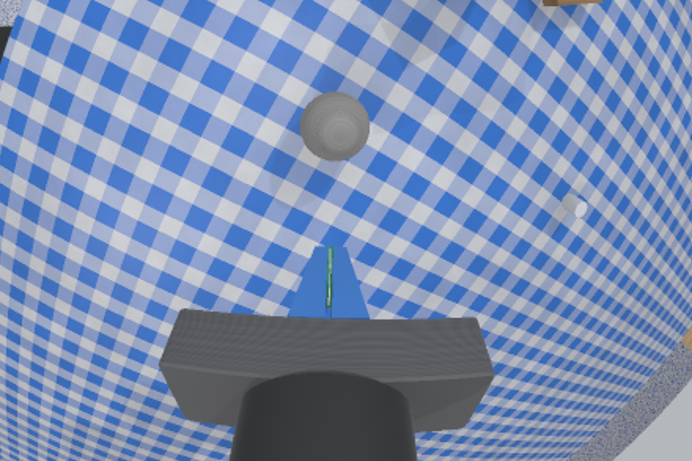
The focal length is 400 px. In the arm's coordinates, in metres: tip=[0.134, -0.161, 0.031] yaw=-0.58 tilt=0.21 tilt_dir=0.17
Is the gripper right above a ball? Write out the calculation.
Ball: at (334, 126)
Going straight down, the gripper lands at: (312, 192)
Offset right in the picture ≈ 0.007 m
Offset up in the picture ≈ 0.052 m
Picture right, in the arm's axes = (cos(yaw), sin(yaw)) = (cos(-0.58), sin(-0.58)) = (0.836, -0.548)
Picture up, in the arm's axes = (-sin(yaw), cos(yaw)) = (0.548, 0.836)
Move = offset right × picture right + offset up × picture up = 0.007 × (0.836, -0.548) + 0.052 × (0.548, 0.836) = (0.034, 0.040) m
Goal = tip + move = (0.134, -0.161) + (0.034, 0.040) = (0.168, -0.121) m
Distance to move = √(0.034² + 0.040²) = 0.052 m
Lined up (within 0.02 m)? 0.052 ≥ 0.02, so no
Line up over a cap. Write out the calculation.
Cap: at (574, 205)
Going straight down, the gripper lands at: (312, 192)
Offset right in the picture ≈ 0.207 m
Offset up in the picture ≈ -0.011 m
Picture right, in the arm's axes = (cos(yaw), sin(yaw)) = (cos(-0.58), sin(-0.58)) = (0.836, -0.548)
Picture up, in the arm's axes = (-sin(yaw), cos(yaw)) = (0.548, 0.836)
Move = offset right × picture right + offset up × picture up = 0.207 × (0.836, -0.548) + (-0.011) × (0.548, 0.836) = (0.167, -0.123) m
Goal = tip + move = (0.134, -0.161) + (0.167, -0.123) = (0.301, -0.284) m
Distance to move = √(0.167² + (-0.123)²) = 0.207 m
Lined up before the move (within 0.02 m)? 0.207 ≥ 0.02, so no
